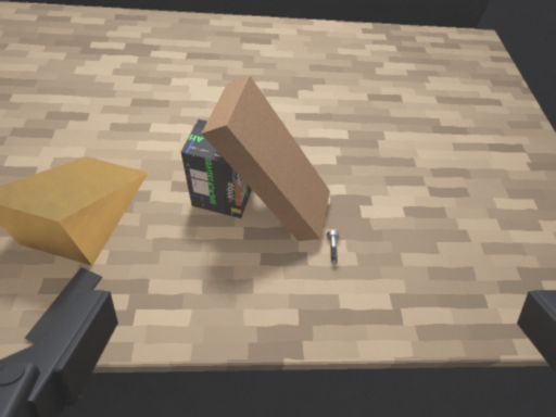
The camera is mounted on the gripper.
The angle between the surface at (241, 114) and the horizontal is 53°.
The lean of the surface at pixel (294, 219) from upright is 0°.
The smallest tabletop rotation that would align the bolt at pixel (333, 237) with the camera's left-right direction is 88°.
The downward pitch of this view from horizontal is 56°.
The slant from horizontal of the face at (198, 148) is 0°.
